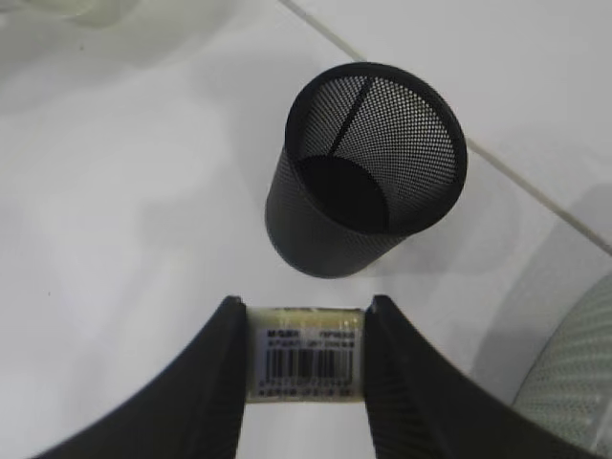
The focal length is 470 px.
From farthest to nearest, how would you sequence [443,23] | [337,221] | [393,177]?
[443,23] > [393,177] > [337,221]

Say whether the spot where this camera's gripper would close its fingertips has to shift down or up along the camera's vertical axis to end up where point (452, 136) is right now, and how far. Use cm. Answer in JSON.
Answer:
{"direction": "up", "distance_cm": 6.0}

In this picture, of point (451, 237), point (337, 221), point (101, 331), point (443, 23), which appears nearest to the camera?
point (337, 221)

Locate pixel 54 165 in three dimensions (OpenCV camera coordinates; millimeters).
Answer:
(-151, -27, 282)

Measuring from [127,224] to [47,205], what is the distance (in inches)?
1.81

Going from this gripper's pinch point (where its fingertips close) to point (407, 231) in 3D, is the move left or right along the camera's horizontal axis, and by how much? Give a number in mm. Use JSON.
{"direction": "right", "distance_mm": 43}

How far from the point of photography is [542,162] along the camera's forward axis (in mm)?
342

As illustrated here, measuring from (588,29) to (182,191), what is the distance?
35.2cm

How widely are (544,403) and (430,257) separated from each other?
0.333 feet

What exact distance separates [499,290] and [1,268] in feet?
0.971

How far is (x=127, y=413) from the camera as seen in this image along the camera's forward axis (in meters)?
0.071

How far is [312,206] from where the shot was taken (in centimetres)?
19.5

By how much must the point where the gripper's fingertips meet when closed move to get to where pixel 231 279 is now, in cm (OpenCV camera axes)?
(-4.4, 1.5, 15.7)

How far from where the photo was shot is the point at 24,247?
0.264 m

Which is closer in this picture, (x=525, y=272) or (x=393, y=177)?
(x=393, y=177)

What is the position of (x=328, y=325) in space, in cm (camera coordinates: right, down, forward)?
(0.5, 2.7, 11.1)

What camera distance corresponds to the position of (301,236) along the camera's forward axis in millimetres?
233

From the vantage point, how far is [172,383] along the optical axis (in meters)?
0.079

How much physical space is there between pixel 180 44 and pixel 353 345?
0.900 ft

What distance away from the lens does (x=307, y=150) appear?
0.288 metres

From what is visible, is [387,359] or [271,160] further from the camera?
[271,160]

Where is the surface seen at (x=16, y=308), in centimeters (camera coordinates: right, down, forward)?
(-15.6, 5.2, 25.4)

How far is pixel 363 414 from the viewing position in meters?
0.267

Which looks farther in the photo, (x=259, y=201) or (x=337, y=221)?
(x=259, y=201)

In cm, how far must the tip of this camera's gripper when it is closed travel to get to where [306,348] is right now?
1.3

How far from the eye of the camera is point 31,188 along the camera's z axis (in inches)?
10.82

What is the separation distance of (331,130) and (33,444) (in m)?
0.224
